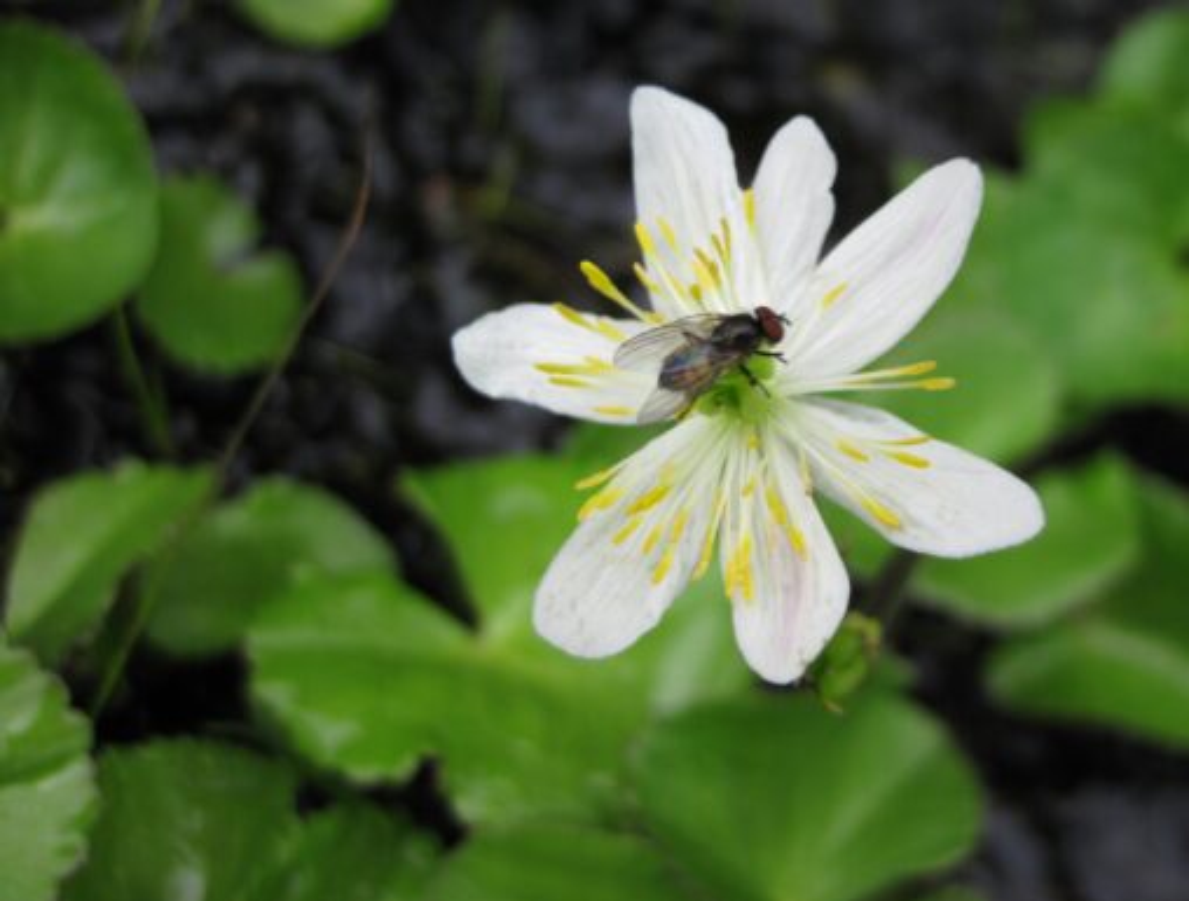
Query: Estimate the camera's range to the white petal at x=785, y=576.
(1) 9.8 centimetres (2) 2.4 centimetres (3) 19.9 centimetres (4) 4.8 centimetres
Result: (1) 9.8 centimetres
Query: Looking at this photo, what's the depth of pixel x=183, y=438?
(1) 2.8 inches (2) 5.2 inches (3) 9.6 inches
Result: (2) 5.2 inches
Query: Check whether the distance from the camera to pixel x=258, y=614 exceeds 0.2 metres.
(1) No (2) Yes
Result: (1) No
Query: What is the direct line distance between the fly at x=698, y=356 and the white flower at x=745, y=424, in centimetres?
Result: 0.8 centimetres
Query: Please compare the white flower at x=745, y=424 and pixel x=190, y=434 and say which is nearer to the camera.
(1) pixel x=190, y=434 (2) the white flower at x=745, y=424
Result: (2) the white flower at x=745, y=424
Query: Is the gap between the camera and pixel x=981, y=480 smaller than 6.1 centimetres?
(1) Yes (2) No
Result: (2) No
